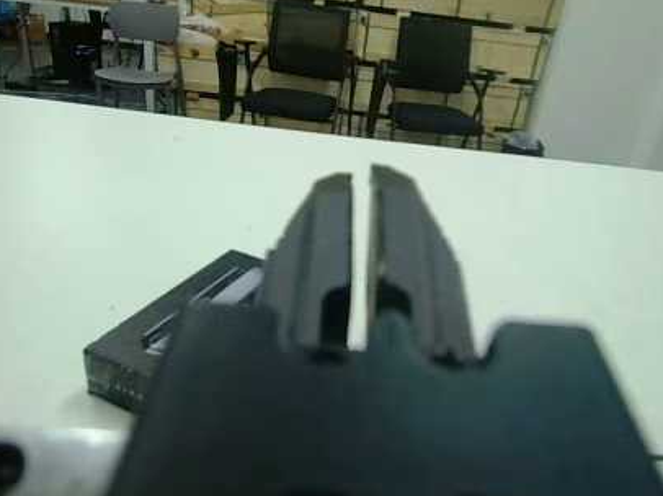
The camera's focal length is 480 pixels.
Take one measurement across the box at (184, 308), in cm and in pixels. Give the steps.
Physical span ≈ 10.9 cm
Edges: (97, 394), (242, 253)
Span in pixels = sqrt((242 - 97)^2 + (394 - 253)^2) = 202 px
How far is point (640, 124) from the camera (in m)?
2.12
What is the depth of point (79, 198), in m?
0.40
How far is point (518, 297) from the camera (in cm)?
33.9
